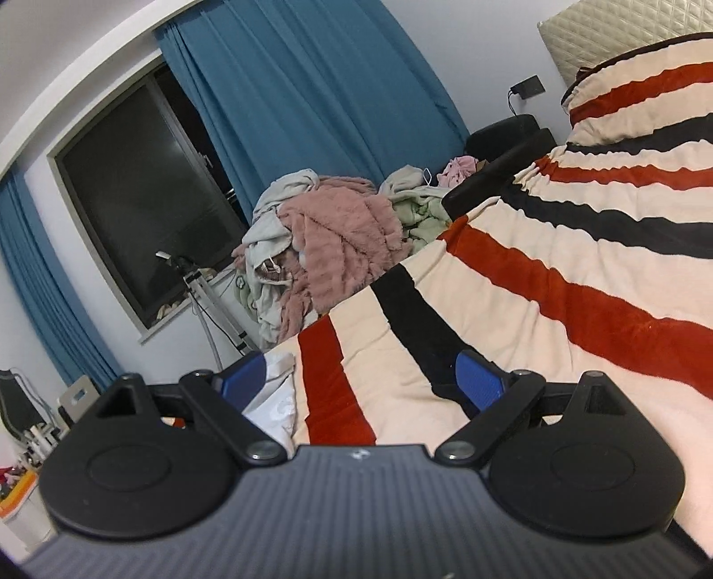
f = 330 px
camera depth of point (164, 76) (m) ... 1.56
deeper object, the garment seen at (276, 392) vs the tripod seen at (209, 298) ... tripod
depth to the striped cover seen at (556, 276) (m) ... 0.44
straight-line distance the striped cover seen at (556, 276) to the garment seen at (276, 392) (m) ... 0.52
